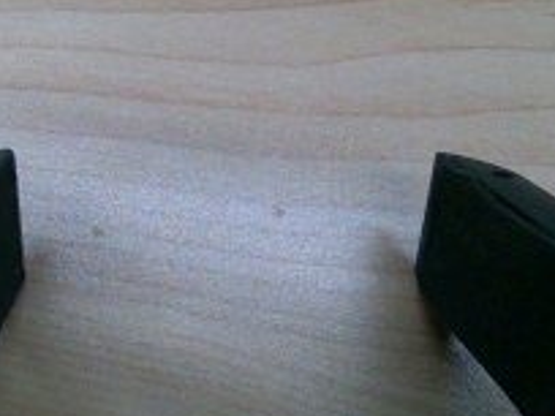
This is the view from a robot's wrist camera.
How far from the camera would you say the spot at pixel column 507, row 349 is? Roughly is fine. Don't use digits. eighty millimetres
From the spot at pixel column 412, row 243, how far is the spot at pixel column 186, row 398? Roughly is fine. Don't use digits. forty-eight millimetres
Find the distance between the spot at pixel column 455, row 28 and the camera. Roughly is fine. Don't use digits. one hundred thirty-seven millimetres
Checking: how far is the spot at pixel column 61, row 292 from the spot at pixel column 150, row 235? Roughly is fine. Don't use digits. nineteen millimetres
Which is farther out, the spot at pixel column 61, row 292 or the spot at pixel column 240, row 77? the spot at pixel column 240, row 77
